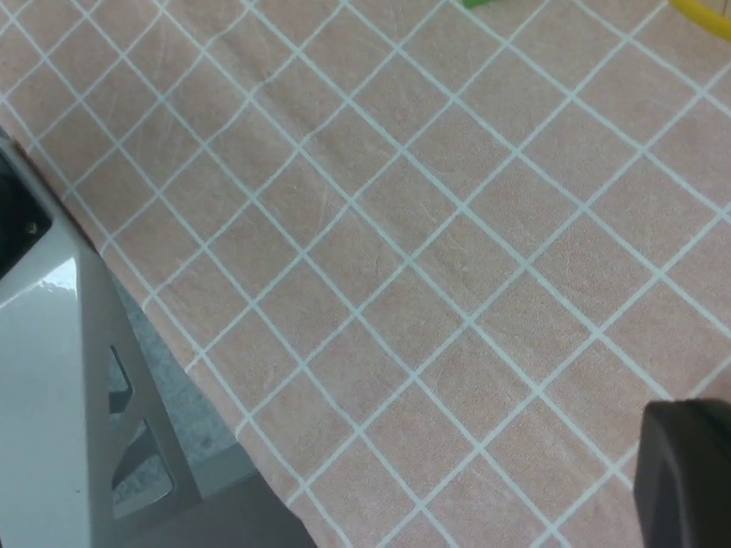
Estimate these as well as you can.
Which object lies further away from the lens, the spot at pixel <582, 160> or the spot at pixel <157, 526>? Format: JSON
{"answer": "spot at pixel <157, 526>"}
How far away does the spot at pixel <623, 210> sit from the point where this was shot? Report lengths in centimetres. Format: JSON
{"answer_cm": 33.0}
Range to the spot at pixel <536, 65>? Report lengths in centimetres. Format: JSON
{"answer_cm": 36.3}
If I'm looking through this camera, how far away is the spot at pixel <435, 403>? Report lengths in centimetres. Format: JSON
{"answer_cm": 34.0}
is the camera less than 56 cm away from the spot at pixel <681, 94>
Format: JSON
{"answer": true}
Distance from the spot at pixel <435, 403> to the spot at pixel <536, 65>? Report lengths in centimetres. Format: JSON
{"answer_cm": 18.5}
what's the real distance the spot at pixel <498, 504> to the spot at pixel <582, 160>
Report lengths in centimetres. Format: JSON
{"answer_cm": 17.4}
